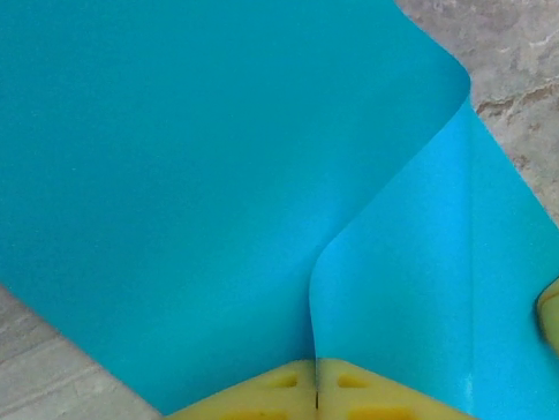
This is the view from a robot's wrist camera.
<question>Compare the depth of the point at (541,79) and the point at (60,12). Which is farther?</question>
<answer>point at (541,79)</answer>
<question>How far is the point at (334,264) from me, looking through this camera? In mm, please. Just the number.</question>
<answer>95</answer>
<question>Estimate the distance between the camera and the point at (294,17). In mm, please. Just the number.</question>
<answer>95</answer>
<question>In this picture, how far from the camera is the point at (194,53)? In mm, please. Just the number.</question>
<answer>87</answer>
